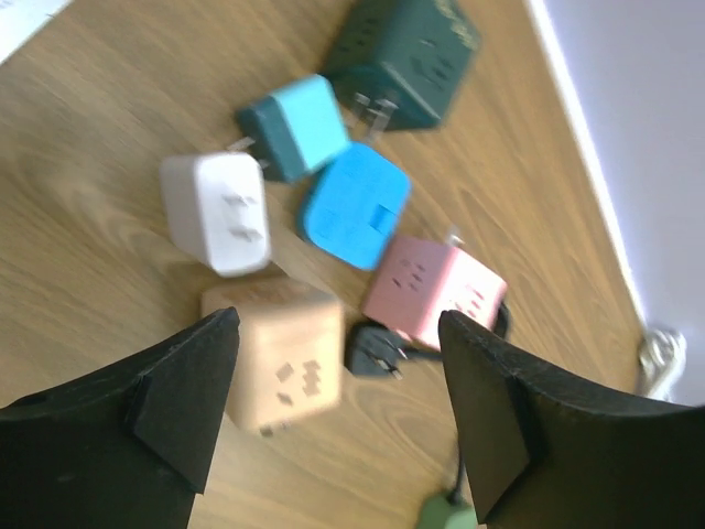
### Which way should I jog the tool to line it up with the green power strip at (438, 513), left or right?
Looks like right.

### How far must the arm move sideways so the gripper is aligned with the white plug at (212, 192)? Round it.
Something like 5 cm to the left.

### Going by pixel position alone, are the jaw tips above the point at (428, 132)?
No.

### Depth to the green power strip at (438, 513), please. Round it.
About 37 cm.

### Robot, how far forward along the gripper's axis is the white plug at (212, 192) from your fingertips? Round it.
Roughly 4 cm ahead of the tips.

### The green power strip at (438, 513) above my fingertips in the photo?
No.

